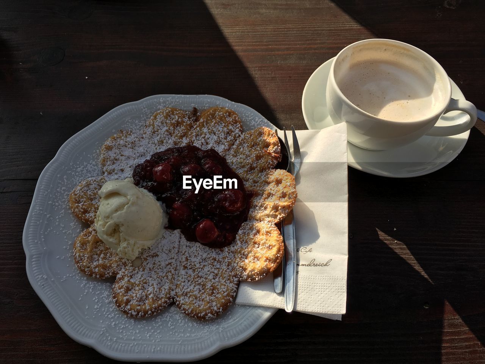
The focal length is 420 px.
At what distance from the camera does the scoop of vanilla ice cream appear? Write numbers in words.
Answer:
three hundred forty-three millimetres
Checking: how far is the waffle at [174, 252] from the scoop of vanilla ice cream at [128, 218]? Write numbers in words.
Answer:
fifty-two millimetres
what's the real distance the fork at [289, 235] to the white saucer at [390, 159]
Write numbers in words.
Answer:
one hundred thirty millimetres
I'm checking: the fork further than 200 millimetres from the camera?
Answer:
yes
